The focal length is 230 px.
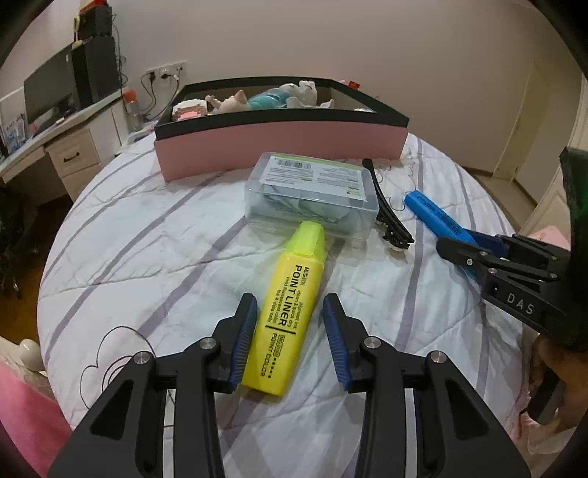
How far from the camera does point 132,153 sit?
0.235 metres

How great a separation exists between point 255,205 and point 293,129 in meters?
0.101

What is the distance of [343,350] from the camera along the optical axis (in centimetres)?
7.6

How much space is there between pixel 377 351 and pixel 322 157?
0.670 ft

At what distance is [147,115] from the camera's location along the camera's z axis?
1011 mm

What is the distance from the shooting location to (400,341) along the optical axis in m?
0.105

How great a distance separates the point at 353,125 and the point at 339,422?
24.5cm

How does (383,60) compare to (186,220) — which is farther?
(383,60)

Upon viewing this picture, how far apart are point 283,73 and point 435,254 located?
1.352 m

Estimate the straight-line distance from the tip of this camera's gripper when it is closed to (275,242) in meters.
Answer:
0.040

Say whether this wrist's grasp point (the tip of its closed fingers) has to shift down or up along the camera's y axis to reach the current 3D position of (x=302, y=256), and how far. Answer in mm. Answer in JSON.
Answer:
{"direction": "up", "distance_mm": 27}

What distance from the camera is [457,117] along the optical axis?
1.415m

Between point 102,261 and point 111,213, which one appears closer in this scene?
point 102,261

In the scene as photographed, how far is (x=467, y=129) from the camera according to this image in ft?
4.967

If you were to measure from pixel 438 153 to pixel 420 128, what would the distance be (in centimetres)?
168.1

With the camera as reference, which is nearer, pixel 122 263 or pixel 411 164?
pixel 122 263

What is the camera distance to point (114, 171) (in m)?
0.203

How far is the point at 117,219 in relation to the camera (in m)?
0.153

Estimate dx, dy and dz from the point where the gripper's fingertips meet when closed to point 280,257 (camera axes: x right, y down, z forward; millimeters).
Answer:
(-4, -26, -9)

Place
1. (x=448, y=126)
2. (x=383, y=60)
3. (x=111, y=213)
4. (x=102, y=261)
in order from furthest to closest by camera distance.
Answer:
(x=448, y=126)
(x=383, y=60)
(x=111, y=213)
(x=102, y=261)

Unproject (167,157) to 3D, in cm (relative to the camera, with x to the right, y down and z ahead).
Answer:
(-11.2, -7.8, 17.8)

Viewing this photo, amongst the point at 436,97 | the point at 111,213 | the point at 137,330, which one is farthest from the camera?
the point at 436,97

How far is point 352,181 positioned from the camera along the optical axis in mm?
151

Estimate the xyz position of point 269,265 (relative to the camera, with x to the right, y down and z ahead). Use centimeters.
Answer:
(-1.2, 1.4, 13.6)

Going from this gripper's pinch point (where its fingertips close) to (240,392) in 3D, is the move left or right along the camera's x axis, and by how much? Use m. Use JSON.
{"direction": "left", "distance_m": 0.022}

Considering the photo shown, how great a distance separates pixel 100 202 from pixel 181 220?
0.110 m

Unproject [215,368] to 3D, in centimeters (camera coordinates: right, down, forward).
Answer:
(-2.5, 4.3, 6.6)
